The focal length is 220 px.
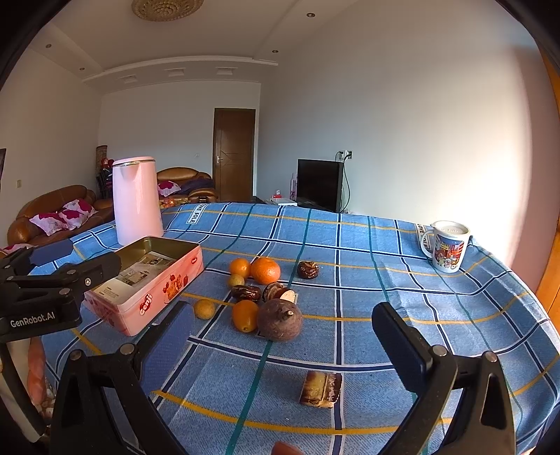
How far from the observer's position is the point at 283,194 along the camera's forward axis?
10.498 feet

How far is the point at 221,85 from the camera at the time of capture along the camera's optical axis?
3.52 metres

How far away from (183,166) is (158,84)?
2.00m

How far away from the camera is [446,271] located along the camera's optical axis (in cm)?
37.7

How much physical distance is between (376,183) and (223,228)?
1357mm

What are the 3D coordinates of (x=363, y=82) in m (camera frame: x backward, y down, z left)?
(-1.336, -1.318, -0.677)

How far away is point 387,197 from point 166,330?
1.60 metres

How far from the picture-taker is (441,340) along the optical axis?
0.20 metres

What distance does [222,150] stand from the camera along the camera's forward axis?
4.10 m

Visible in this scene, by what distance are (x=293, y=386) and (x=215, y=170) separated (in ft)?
14.94

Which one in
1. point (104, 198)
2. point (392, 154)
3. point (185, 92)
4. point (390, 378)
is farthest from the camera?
point (185, 92)

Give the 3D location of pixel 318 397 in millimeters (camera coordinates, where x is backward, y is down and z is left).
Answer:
(-136, 124, -28)

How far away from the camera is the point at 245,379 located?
172 millimetres

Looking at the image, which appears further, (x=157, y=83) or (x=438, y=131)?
(x=157, y=83)

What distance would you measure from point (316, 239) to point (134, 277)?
392 mm

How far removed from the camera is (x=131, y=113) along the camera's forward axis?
9.779 ft

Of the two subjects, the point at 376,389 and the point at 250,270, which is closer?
the point at 376,389

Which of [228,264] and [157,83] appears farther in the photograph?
[157,83]

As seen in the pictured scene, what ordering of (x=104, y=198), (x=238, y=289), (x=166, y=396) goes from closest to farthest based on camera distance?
(x=166, y=396)
(x=238, y=289)
(x=104, y=198)

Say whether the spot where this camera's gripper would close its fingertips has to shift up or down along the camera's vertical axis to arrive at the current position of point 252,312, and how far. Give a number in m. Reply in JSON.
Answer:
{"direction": "down", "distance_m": 0.044}

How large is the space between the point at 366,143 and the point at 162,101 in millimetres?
4070

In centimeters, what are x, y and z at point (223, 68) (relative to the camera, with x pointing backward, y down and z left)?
(-291.1, -320.2, 109.1)

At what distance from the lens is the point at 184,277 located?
1.018 feet

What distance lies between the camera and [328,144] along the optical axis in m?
1.99

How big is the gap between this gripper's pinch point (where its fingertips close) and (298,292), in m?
0.19

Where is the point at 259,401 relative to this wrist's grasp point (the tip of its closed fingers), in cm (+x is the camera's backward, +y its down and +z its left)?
(-2.1, 10.5, 2.1)

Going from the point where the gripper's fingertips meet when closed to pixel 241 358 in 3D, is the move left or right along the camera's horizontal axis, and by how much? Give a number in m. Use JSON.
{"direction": "left", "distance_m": 0.043}
